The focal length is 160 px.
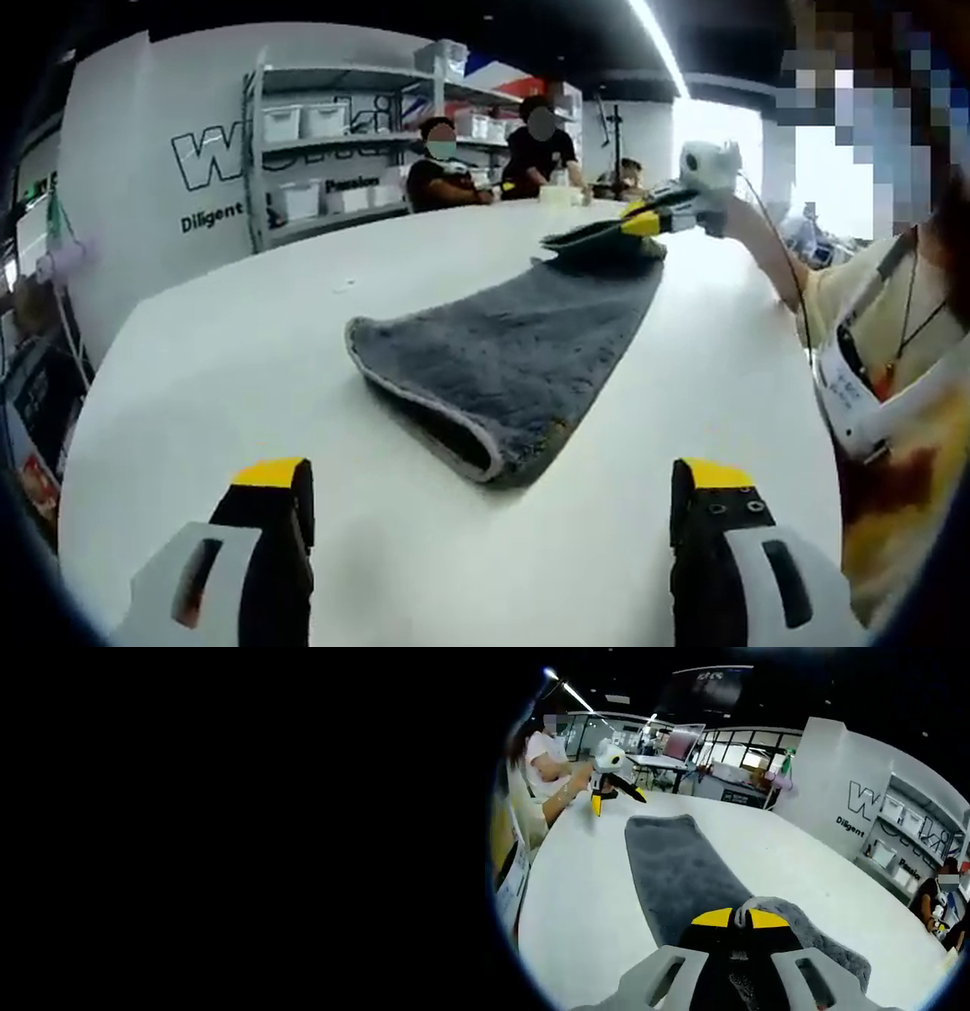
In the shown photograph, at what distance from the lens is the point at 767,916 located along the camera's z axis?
95 millimetres

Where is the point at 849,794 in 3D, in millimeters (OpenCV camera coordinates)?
(1783, -672, 2006)

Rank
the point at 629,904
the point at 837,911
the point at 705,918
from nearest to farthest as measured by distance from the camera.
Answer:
the point at 705,918 → the point at 629,904 → the point at 837,911

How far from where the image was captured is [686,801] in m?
0.654

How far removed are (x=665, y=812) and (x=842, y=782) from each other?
8.587 feet

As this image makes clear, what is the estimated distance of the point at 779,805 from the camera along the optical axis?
9.085ft

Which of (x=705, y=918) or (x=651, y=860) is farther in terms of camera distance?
(x=651, y=860)

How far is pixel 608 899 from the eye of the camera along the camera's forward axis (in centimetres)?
14.3

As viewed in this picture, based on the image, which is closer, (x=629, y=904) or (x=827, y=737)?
(x=629, y=904)

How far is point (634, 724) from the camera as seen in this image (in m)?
4.025

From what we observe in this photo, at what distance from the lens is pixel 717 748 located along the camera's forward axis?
515.2cm

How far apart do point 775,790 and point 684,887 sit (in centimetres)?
257.8

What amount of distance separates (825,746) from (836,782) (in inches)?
26.58

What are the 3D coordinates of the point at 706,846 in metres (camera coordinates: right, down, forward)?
(-0.064, 0.022, 0.341)

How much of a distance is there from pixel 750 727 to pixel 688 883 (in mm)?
5116

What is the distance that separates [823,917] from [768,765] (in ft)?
13.238

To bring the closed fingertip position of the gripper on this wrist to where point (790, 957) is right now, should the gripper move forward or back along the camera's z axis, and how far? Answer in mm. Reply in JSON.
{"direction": "back", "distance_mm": 74}

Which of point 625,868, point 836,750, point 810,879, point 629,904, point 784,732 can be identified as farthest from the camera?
point 784,732

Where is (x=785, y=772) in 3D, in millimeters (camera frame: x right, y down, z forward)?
(763, -998, 2289)

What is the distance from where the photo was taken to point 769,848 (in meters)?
0.503

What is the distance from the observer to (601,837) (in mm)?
235

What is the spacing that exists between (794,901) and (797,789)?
2624mm

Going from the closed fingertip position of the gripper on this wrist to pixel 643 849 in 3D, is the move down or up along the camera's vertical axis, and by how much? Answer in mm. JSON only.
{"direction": "up", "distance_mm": 32}

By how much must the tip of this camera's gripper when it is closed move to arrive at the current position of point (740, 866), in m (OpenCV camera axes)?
(-0.004, 0.009, 0.219)

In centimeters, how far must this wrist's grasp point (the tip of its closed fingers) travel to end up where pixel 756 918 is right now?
3.5

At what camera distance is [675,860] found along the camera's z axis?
0.857 ft

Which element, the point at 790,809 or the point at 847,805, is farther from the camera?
the point at 790,809
